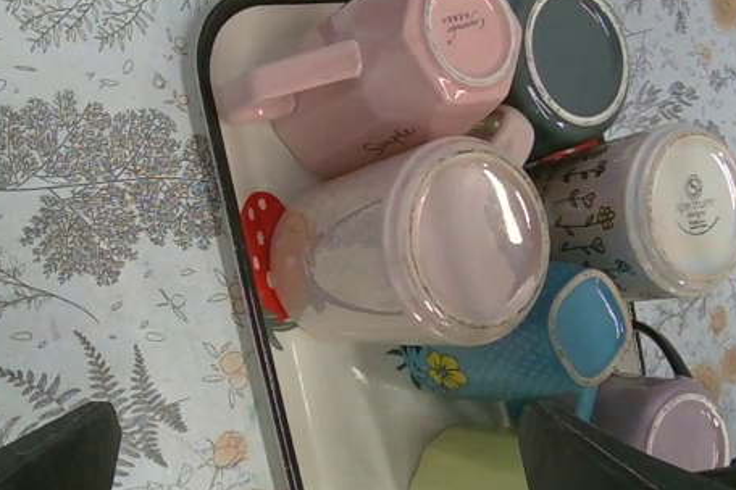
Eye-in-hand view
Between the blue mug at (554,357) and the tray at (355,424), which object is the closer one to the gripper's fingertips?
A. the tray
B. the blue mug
B. the blue mug
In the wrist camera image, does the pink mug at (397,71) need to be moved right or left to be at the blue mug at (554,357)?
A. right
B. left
A. right
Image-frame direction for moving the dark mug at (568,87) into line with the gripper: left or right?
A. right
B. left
B. left
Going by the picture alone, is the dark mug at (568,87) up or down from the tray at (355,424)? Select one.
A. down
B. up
B. up
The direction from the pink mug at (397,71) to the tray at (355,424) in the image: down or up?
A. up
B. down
B. down
